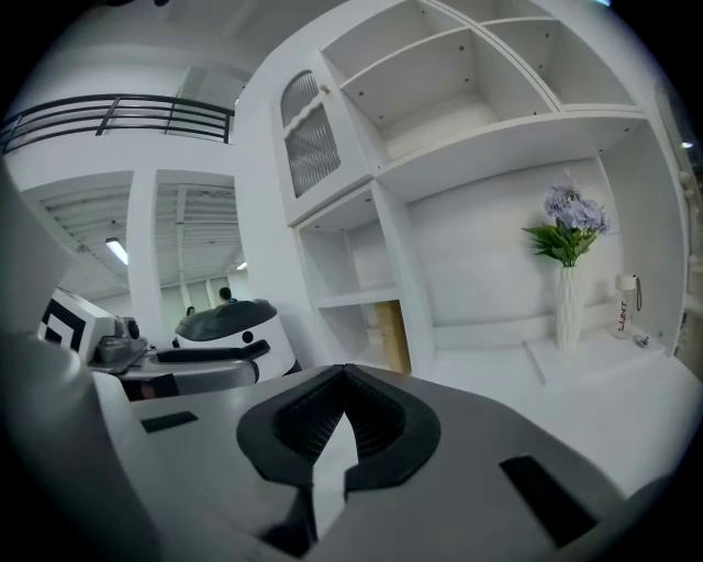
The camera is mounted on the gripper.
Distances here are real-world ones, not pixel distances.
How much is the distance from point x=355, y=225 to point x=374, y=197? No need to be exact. Best guess: 10 inches.
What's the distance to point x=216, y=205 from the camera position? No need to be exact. The camera is 72 inches from point x=216, y=205.
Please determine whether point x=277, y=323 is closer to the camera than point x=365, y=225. Nope.
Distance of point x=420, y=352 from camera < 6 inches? Nope.
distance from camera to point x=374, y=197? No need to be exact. I'd say 13 inches.
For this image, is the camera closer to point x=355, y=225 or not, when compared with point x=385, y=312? Nope.
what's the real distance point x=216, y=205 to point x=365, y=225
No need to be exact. That's roughly 95 inches.
